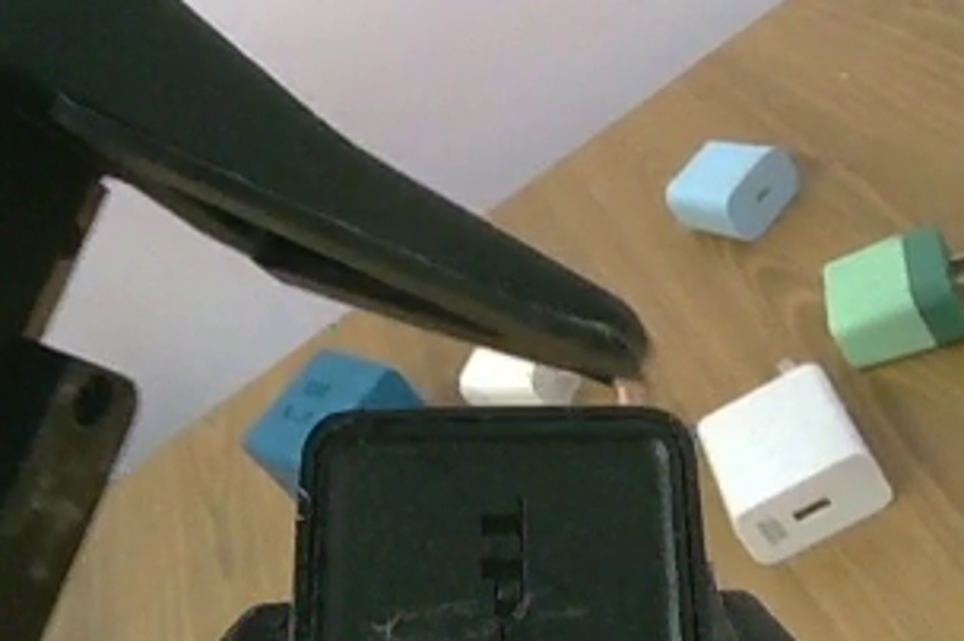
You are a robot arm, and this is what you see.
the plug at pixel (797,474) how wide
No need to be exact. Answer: 5 centimeters wide.
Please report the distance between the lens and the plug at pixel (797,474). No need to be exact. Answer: 40 centimeters or so.
